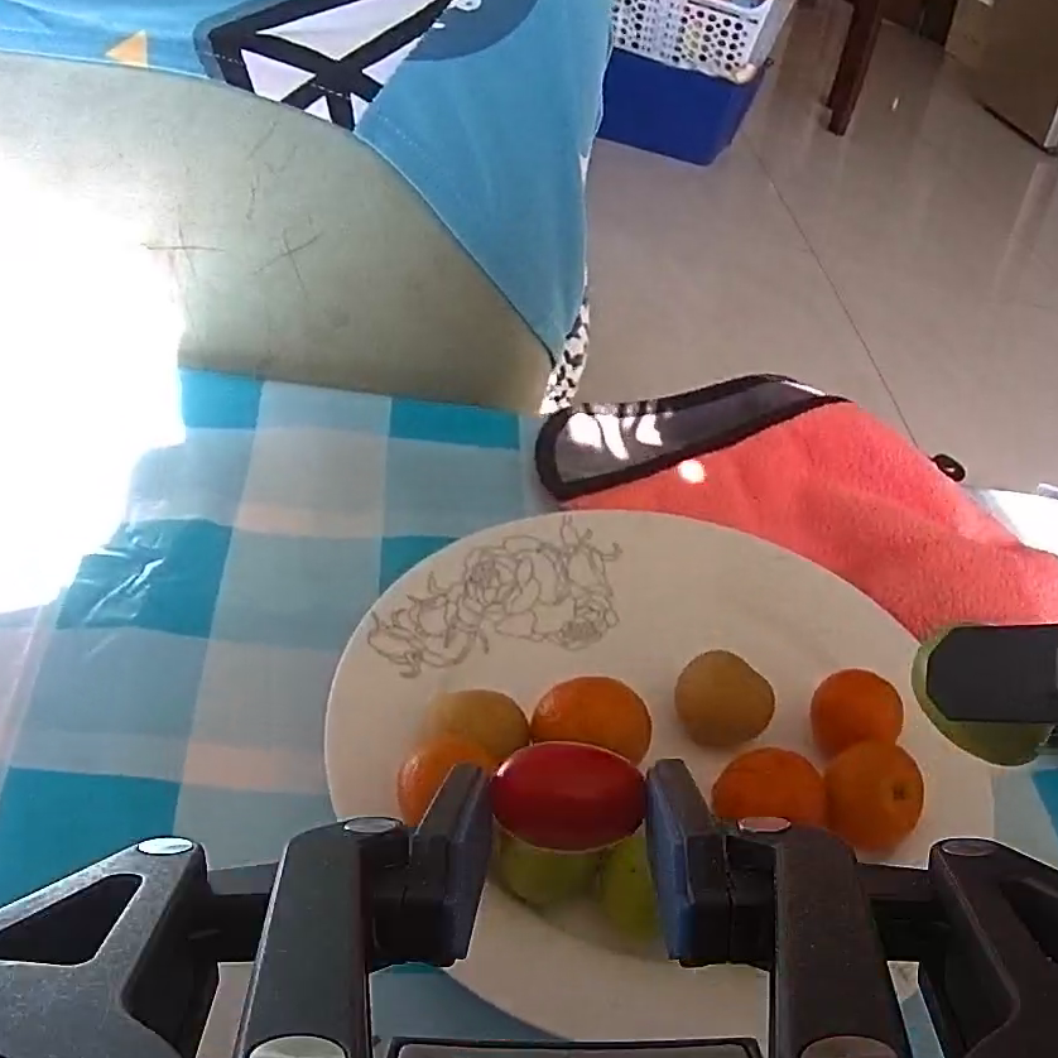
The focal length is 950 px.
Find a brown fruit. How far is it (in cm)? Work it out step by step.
Location: (725, 702)
Edges: (689, 736), (753, 668)
Span in the image = sqrt((753 - 689)^2 + (736 - 668)^2) = 93 px
Real span ≈ 2.9 cm
Depth = focal length * real span / span in the image = 950 * 2.9 / 93 = 29.6 cm
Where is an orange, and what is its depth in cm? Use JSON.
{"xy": [873, 782], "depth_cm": 25.6}
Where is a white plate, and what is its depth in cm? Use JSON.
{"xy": [528, 605], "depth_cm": 32.3}
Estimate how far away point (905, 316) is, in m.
1.402
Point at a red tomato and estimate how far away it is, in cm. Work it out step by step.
Location: (557, 793)
Edges: (567, 742), (567, 851)
Span in the image = 851 - 742 = 109 px
Real span ≈ 1.7 cm
Depth = focal length * real span / span in the image = 950 * 1.7 / 109 = 14.8 cm
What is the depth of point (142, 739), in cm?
26.1
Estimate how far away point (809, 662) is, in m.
0.325
